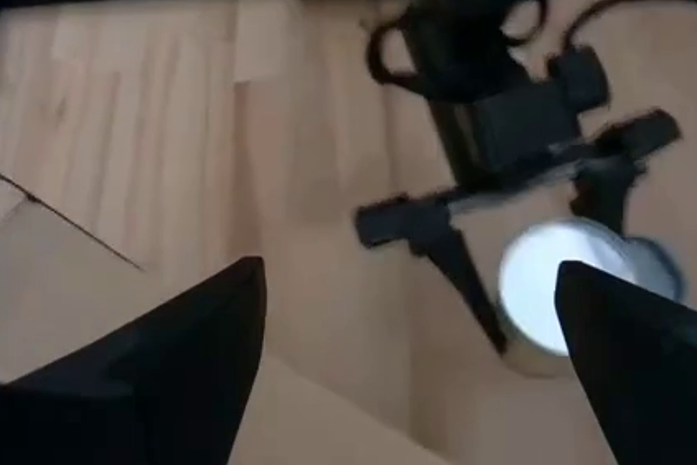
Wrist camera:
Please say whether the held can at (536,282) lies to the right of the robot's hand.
yes
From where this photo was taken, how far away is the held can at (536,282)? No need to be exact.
10 in
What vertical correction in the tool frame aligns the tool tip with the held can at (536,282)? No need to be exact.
down by 3 in
